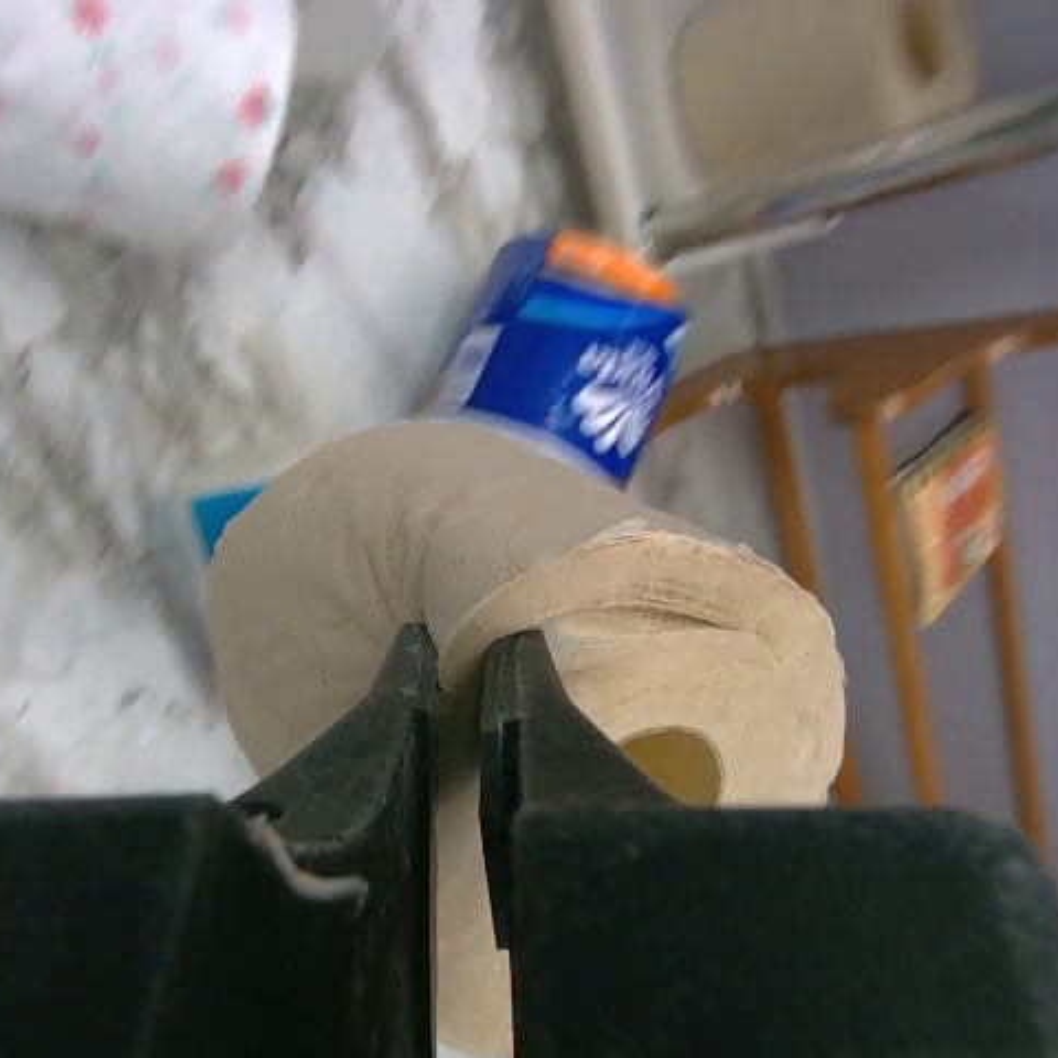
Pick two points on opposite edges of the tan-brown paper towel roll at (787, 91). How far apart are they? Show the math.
Physical span ≈ 14.7 cm
Opposite edges: (679, 91), (975, 91)
Span in pixels = 975 - 679 = 296 px
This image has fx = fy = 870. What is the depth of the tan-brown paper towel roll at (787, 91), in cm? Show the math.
Depth = focal length · physical span / span in pixels = 870 · 14.7 / 296 = 43.2 cm
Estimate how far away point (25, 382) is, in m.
0.331
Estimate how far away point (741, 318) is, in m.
0.596
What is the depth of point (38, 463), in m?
0.335
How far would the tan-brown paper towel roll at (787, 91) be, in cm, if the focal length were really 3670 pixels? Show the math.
Depth = focal length · physical span / span in pixels = 3670 · 14.7 / 296 = 182.3 cm
